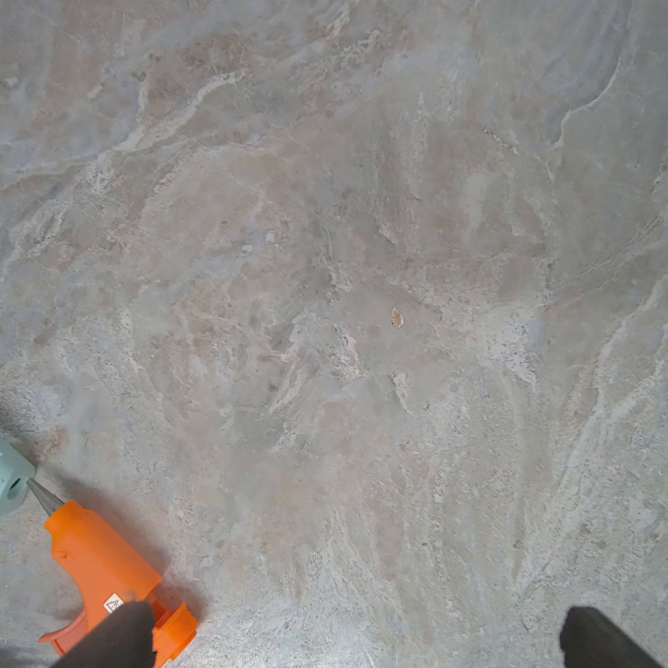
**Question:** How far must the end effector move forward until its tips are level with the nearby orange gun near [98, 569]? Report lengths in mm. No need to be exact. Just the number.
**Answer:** 114

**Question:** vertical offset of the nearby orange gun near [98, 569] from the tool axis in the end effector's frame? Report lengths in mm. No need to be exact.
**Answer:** 117 down

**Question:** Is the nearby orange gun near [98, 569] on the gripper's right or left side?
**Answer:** left

